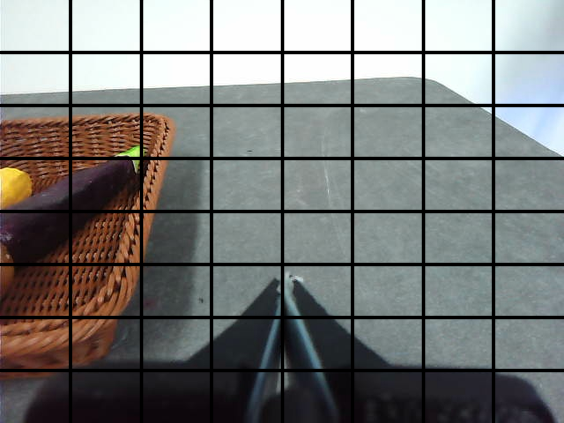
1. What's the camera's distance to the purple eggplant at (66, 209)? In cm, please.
30.1 cm
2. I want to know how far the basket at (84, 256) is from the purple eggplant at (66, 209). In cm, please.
3.8 cm
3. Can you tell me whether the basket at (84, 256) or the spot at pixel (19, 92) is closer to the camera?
the basket at (84, 256)
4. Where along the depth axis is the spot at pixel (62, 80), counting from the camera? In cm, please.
66.0 cm
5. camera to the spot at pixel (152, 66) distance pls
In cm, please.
67.3 cm
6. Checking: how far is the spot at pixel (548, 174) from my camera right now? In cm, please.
44.8 cm
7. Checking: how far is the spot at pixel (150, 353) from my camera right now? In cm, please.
24.5 cm
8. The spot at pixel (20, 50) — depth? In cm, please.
62.4 cm
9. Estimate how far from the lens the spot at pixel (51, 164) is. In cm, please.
39.6 cm
